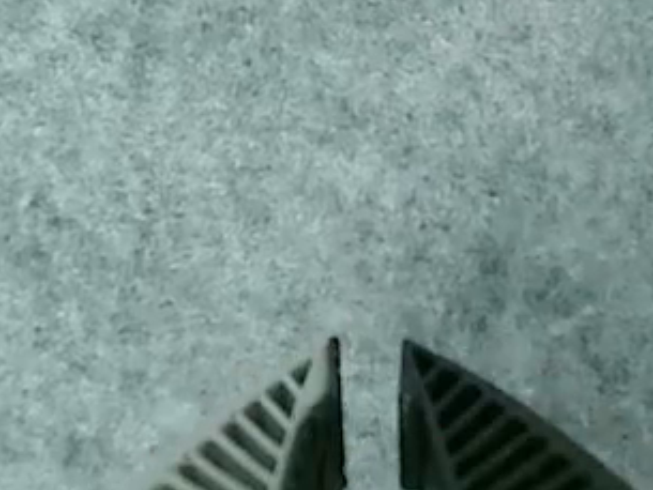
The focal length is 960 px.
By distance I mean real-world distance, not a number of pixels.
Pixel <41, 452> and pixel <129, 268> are 34 mm apart.
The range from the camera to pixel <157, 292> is 169 mm.
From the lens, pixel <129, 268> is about 169 mm away.
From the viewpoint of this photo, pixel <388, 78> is 165 mm away.
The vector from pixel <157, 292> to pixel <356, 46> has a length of 54 mm.
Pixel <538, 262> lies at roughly 160 mm from the camera.
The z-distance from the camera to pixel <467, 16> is 164 mm.
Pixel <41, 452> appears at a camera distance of 170 mm.
